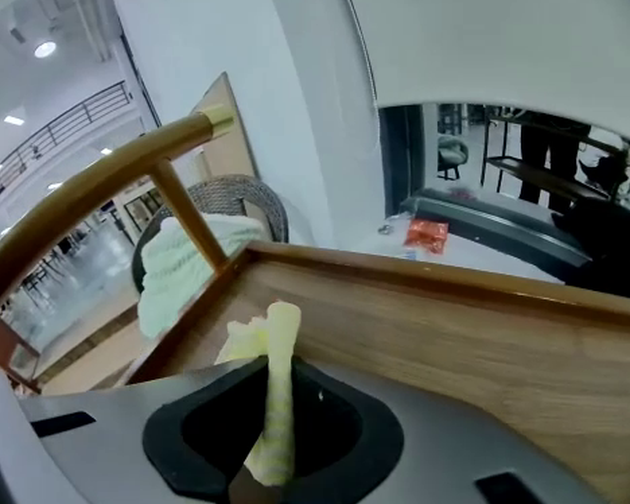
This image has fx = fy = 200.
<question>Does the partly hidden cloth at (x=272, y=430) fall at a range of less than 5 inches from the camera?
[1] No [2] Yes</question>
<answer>[2]</answer>
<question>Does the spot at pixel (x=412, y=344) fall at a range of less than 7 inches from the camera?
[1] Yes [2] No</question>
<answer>[1]</answer>
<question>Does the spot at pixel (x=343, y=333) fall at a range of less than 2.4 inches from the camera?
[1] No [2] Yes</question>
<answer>[1]</answer>
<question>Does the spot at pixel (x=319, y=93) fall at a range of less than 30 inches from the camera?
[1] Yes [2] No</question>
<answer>[1]</answer>
